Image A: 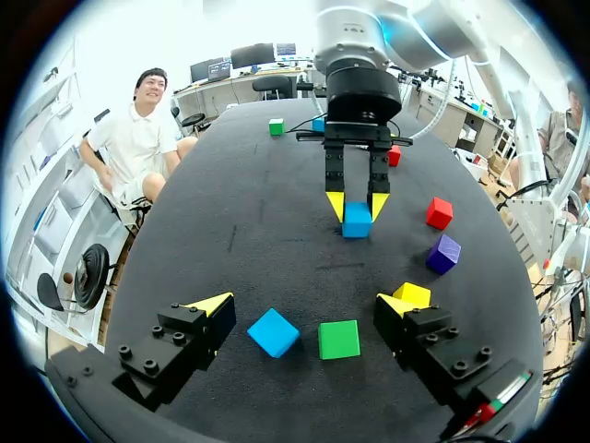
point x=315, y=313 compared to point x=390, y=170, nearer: Point x=315, y=313
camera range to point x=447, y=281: 181 millimeters
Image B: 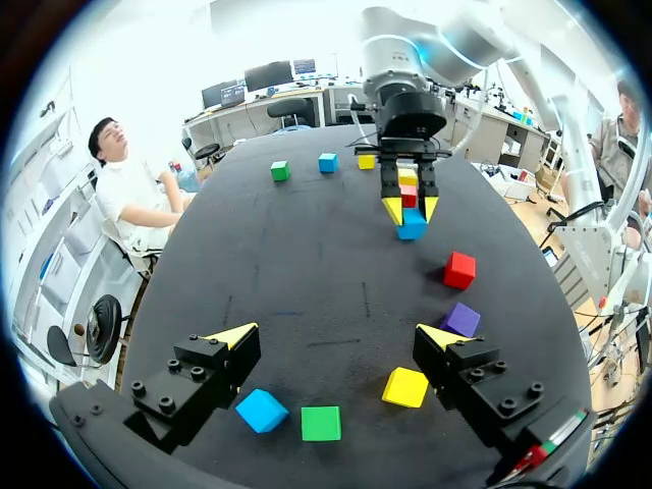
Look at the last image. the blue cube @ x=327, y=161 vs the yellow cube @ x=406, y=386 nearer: The yellow cube
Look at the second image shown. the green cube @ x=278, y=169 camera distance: 395 millimeters
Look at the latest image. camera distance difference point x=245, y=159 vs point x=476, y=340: 456 millimeters
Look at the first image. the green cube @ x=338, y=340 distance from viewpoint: 130 millimeters
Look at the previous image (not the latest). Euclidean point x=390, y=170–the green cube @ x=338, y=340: 293 millimeters
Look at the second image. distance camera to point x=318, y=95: 1806 millimeters
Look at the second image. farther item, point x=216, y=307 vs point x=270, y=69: Point x=270, y=69
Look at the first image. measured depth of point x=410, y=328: 61 millimeters
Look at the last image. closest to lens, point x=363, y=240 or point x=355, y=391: Point x=355, y=391
